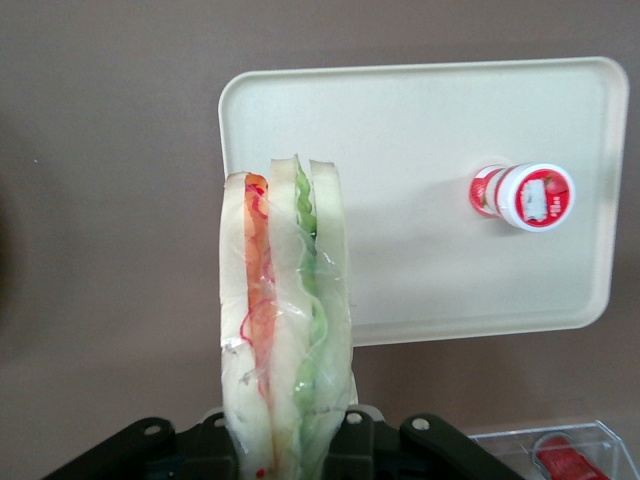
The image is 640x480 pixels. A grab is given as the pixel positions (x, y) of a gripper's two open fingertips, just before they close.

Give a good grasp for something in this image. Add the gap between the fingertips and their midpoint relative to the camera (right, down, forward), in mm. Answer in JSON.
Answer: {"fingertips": [[511, 237], [531, 151]], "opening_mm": 75, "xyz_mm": [170, -43, 331]}

